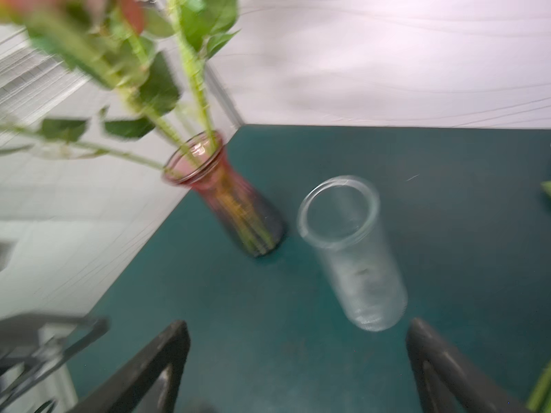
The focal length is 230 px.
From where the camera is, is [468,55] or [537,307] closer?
[537,307]

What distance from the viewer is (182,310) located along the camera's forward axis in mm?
464

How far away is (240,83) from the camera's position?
0.725 meters

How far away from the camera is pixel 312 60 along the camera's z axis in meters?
0.533

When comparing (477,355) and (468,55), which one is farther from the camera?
(468,55)

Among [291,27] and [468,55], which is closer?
[468,55]

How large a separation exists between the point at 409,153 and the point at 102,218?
2.410 feet

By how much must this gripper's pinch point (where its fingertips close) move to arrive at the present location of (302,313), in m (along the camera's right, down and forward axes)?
(0.037, 0.105, 0.264)

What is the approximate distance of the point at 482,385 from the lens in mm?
59

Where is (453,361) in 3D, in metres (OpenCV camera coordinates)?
(0.054, 0.044, 0.068)

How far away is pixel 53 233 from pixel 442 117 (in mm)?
874

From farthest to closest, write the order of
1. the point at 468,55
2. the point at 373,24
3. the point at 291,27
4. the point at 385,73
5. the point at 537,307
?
the point at 291,27
the point at 385,73
the point at 373,24
the point at 468,55
the point at 537,307

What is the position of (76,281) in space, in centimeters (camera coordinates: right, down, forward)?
(-48.5, 17.0, 60.4)

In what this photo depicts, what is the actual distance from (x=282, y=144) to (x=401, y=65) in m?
0.330

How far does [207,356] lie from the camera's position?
15.24 inches

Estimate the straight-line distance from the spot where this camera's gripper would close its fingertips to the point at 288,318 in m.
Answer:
0.292

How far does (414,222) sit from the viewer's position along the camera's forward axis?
363 millimetres

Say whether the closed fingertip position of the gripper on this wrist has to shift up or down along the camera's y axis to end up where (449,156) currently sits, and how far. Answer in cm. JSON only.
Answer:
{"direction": "up", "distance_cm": 13.6}

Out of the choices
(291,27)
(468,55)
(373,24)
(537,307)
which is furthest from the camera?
(291,27)

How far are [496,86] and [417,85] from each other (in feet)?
0.402

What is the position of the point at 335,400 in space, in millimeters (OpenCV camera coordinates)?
(74, 221, 281)

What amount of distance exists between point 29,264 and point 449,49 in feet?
2.990

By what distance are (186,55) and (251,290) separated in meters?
0.346

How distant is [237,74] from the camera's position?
0.709m

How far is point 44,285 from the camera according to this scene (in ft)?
1.848

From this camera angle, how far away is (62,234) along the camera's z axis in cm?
56.6

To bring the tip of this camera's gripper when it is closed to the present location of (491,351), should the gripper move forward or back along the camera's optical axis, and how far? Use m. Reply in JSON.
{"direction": "forward", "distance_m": 0.147}
